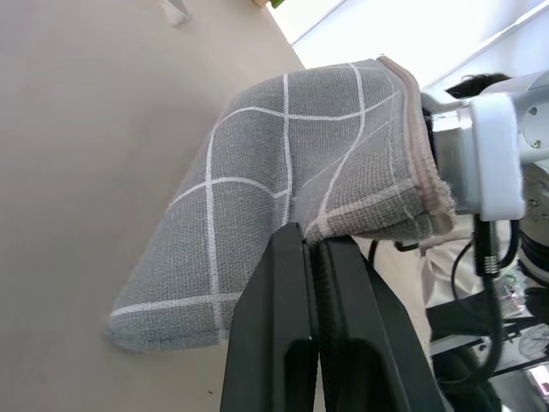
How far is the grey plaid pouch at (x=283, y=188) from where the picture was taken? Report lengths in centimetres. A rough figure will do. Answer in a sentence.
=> In this image, the depth of the grey plaid pouch at (x=283, y=188) is roughly 13 centimeters.
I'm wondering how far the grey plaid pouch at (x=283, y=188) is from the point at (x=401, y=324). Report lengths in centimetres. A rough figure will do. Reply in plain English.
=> Straight-line distance, the point at (x=401, y=324) to the grey plaid pouch at (x=283, y=188): 7 centimeters.
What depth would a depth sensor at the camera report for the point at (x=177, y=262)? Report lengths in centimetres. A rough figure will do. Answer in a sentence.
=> Measured from the camera, the point at (x=177, y=262) is 10 centimeters away.
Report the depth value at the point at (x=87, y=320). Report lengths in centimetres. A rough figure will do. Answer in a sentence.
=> Looking through the camera, the point at (x=87, y=320) is about 9 centimeters away.
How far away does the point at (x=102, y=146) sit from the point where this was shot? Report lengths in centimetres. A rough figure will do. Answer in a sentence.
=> The depth of the point at (x=102, y=146) is 13 centimeters.
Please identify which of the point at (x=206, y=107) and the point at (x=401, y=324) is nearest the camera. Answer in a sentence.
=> Between the point at (x=401, y=324) and the point at (x=206, y=107), the nearer to the camera turns out to be the point at (x=401, y=324).
